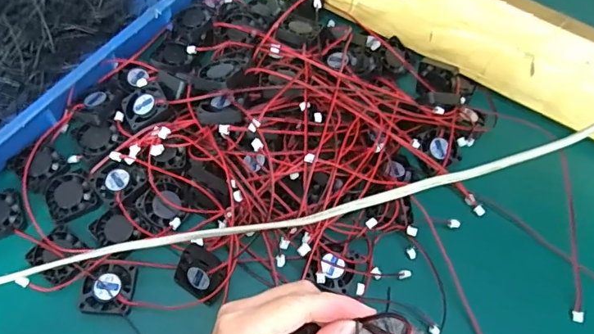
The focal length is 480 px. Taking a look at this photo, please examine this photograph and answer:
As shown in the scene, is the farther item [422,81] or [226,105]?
[422,81]

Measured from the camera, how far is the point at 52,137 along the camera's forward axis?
17.15 inches

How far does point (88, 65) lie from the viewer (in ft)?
1.454

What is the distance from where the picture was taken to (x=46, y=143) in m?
0.432

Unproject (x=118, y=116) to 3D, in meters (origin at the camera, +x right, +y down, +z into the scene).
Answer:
(-0.168, -0.047, 0.444)

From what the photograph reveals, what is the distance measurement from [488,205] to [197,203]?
270mm

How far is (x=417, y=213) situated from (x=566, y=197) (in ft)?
0.457

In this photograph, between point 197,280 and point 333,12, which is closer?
point 197,280

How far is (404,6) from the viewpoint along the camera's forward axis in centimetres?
51.4

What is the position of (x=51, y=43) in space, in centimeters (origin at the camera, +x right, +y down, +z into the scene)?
(-24.7, -12.4, 47.1)

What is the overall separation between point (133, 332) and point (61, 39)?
0.299 meters

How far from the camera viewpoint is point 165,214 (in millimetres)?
409

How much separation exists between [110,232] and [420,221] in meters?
0.270

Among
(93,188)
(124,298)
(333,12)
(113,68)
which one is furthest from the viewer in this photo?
(333,12)

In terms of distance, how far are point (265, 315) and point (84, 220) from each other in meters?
0.223

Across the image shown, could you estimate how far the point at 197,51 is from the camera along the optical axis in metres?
0.492

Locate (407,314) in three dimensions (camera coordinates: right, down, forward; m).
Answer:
(0.091, 0.122, 0.405)

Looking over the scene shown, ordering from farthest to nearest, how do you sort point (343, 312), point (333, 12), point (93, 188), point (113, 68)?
point (333, 12), point (113, 68), point (93, 188), point (343, 312)

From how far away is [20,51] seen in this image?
1.507 ft

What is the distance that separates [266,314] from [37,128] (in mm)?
296

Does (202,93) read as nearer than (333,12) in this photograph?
Yes

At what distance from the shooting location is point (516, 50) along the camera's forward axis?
0.492 m

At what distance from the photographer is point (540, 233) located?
44.9cm
